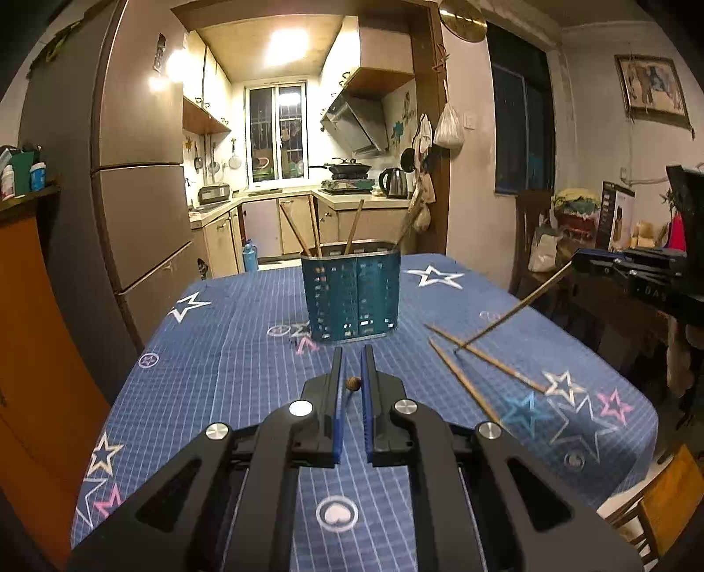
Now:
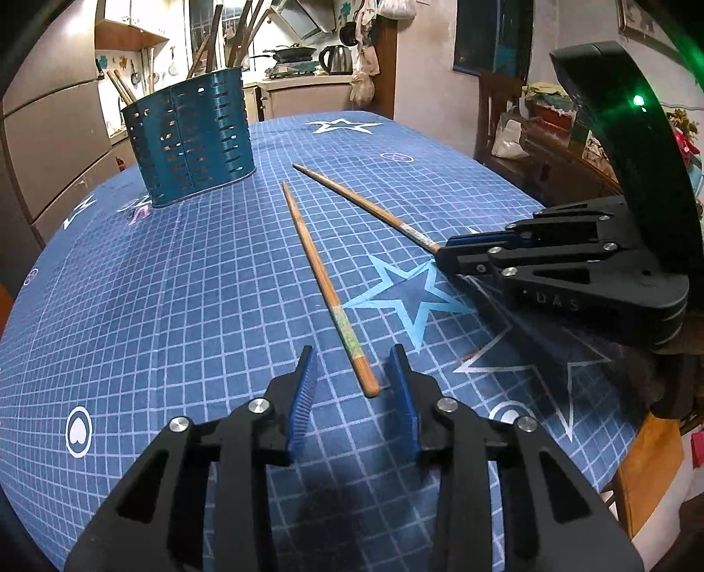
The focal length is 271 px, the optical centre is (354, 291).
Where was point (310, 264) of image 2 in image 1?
[475, 400]
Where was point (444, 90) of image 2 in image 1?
[487, 213]
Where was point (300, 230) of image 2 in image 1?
[463, 382]
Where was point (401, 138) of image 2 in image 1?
[483, 292]
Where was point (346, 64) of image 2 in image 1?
[402, 188]
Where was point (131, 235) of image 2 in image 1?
[309, 366]
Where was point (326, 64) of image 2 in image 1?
[385, 186]
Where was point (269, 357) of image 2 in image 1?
hidden
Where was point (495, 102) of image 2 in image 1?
[529, 218]
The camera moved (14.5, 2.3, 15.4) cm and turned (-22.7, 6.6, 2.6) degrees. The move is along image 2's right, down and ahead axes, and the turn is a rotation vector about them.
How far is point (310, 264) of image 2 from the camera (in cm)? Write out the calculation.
In image 1: (475, 400)
Lens distortion: too large to triangulate
Estimated depth ≈ 17.7 cm
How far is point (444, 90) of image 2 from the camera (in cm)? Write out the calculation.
In image 1: (487, 213)
Lens distortion: too large to triangulate
Estimated depth ≈ 110.3 cm
